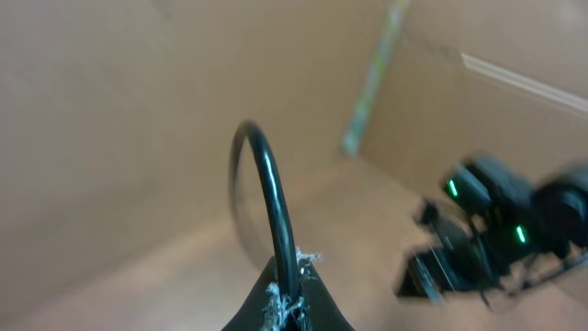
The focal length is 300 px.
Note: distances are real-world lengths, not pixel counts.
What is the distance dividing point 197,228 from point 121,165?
269 mm

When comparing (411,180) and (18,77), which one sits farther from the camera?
(411,180)

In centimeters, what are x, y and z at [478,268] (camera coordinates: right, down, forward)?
(22.5, 12.5, 36.4)

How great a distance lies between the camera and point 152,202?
0.64m

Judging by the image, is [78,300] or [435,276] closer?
[435,276]

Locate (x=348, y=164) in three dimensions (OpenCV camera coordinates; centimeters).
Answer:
(19.3, -0.8, 108.1)

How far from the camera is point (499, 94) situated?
0.77 metres

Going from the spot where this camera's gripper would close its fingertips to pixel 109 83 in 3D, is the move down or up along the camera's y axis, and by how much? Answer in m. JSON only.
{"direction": "up", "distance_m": 0.162}

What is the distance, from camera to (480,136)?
32.64 inches

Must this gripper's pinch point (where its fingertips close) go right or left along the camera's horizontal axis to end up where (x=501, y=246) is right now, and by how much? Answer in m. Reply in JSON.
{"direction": "right", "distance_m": 0.240}

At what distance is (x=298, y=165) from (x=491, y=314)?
639 mm

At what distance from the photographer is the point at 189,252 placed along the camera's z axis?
27.39 inches

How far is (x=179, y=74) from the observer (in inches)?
20.76

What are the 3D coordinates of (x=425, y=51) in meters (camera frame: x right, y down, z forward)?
(0.378, -0.332, 0.860)

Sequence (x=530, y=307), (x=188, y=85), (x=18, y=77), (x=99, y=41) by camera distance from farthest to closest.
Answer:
(x=530, y=307)
(x=188, y=85)
(x=99, y=41)
(x=18, y=77)

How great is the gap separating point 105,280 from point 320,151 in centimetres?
69.5

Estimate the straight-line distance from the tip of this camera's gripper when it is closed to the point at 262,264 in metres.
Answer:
0.65

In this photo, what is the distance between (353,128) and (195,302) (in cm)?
77.0

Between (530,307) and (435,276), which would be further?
(530,307)

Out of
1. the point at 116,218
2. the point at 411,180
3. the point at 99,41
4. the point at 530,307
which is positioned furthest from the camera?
the point at 411,180

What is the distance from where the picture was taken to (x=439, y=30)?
81.9 cm

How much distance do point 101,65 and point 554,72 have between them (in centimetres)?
92.0

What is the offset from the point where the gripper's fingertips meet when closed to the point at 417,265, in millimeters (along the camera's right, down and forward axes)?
(166, 100, 306)

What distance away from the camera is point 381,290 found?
70.2cm

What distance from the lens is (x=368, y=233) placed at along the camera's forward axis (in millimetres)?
836

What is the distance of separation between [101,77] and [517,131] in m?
0.92

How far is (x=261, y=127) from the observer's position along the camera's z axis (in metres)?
0.76
